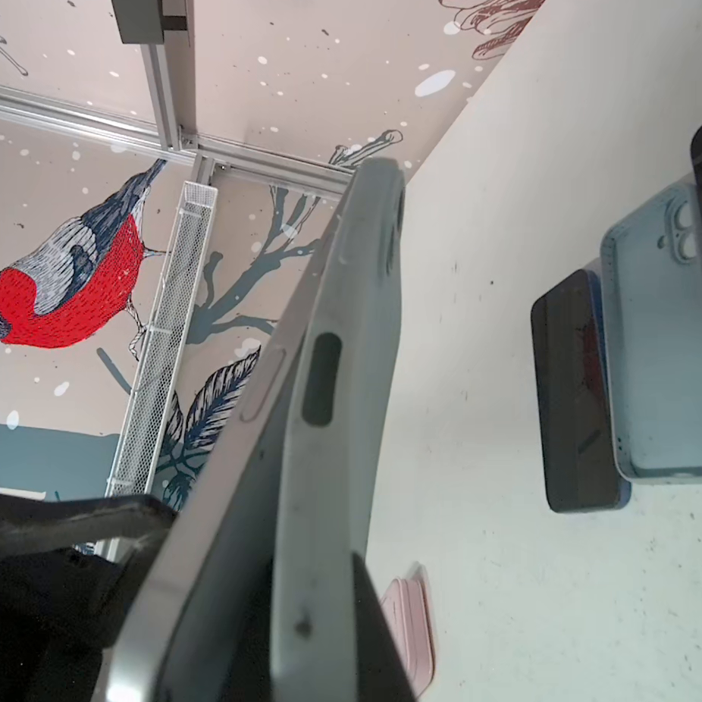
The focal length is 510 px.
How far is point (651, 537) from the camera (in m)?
0.28
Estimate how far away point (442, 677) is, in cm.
46.0
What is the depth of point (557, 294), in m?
0.38
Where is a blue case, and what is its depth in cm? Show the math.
Location: (678, 418)
Endpoints: (656, 195), (685, 481)
Span in the image = sqrt((685 - 656)**2 + (481 - 195)**2) = 287 px
Physical span ~ 15.5 cm
Distance from the camera = focal length * physical span / span in the image = 510 * 15.5 / 287 = 27.5 cm
